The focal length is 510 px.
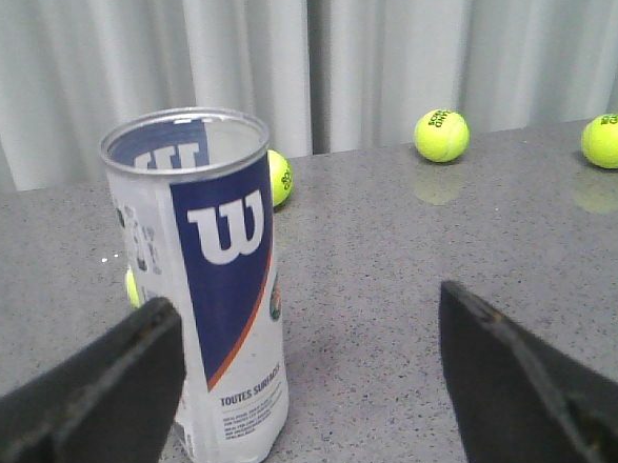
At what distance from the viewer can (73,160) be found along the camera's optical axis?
0.656 meters

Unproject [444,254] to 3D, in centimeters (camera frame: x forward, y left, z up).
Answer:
(49.8, -13.0, -2.2)

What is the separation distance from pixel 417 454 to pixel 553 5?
60.3 cm

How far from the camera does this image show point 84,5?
556mm

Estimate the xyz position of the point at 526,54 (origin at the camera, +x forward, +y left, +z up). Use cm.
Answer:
(69.9, -29.7, 24.2)

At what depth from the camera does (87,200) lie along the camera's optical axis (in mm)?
610

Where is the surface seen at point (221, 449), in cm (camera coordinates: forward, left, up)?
(29.9, 4.9, -12.3)

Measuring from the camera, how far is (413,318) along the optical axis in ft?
1.402

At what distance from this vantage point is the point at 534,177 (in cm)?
62.1

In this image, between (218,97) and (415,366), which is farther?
(218,97)

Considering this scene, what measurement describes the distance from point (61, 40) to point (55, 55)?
2.1 cm

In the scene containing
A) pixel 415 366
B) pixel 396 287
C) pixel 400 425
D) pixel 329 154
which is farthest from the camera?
pixel 329 154

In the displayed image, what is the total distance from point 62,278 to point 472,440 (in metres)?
0.465

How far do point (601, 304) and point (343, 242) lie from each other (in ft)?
0.754

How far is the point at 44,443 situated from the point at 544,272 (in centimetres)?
47.1

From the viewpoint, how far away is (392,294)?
1.487 feet

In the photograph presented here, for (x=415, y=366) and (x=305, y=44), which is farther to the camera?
(x=305, y=44)

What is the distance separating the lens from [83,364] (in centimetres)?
8.2

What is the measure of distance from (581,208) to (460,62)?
249mm

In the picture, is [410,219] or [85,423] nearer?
[85,423]

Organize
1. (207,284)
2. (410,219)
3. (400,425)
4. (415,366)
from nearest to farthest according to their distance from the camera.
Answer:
1. (207,284)
2. (400,425)
3. (415,366)
4. (410,219)

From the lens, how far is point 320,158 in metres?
0.690

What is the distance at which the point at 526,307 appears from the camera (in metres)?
0.430
